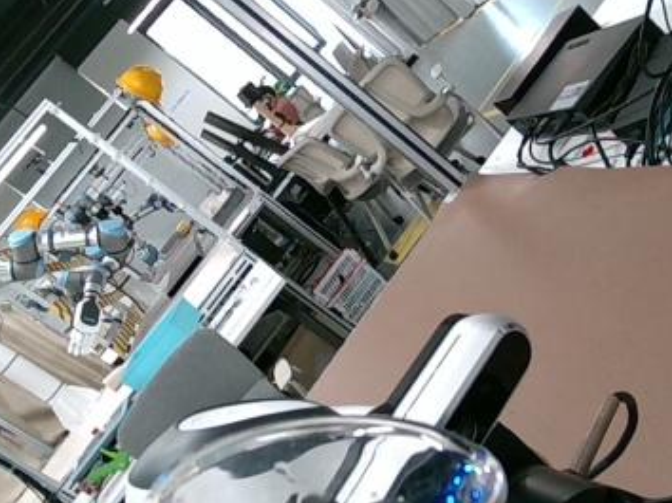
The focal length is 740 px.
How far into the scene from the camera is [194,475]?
13.1 cm

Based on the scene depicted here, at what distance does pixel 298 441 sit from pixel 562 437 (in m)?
0.574

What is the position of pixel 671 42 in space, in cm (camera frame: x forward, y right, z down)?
(94.0, 45.0, -28.1)

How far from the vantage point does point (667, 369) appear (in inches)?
23.48

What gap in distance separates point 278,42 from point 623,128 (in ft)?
2.079

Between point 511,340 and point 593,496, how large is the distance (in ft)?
0.230

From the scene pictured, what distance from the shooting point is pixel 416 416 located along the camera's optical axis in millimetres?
302

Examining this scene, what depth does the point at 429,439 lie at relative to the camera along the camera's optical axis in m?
0.142

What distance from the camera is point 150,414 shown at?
226.4cm

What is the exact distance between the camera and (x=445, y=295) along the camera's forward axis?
110.6 centimetres

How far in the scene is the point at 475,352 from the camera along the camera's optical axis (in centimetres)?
30.6

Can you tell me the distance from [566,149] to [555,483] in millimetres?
855

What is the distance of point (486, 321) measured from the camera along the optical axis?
316 mm

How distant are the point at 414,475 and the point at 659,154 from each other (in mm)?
802

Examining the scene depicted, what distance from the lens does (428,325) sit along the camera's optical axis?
3.573 ft

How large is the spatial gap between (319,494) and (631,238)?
28.01 inches

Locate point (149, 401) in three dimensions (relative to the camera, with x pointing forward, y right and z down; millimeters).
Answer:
(2273, -554, 448)

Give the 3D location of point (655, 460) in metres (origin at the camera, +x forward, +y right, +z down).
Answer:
(0.547, 0.247, 0.161)
